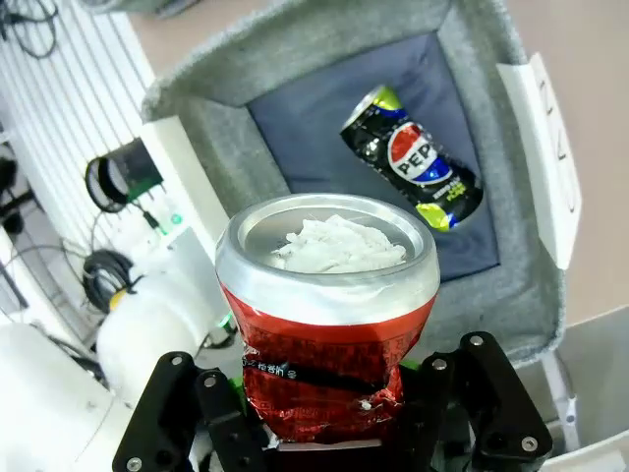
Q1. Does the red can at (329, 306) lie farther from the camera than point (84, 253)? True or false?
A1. false

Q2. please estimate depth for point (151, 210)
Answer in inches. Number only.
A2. 19.7

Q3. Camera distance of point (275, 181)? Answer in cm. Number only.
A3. 29.9

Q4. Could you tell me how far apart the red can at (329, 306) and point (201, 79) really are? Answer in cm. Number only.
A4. 21.6

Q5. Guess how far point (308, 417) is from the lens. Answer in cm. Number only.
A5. 8.7

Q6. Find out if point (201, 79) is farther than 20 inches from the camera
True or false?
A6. false

